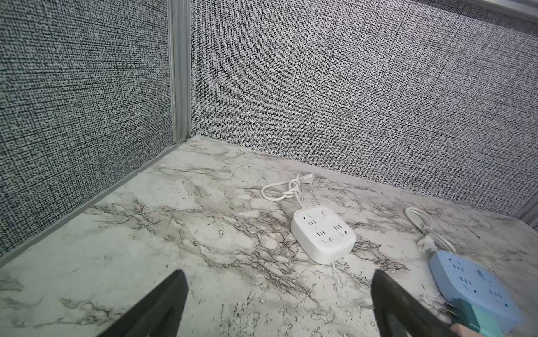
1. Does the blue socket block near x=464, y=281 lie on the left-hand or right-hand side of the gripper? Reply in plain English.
That's right.
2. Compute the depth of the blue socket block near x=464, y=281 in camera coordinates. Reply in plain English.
The blue socket block near x=464, y=281 sits about 30.4 centimetres away.
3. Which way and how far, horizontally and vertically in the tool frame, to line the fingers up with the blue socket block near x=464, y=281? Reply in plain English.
To center the blue socket block near x=464, y=281 on the tool axis, the gripper moves 30.6 centimetres to the right and 19.5 centimetres down.
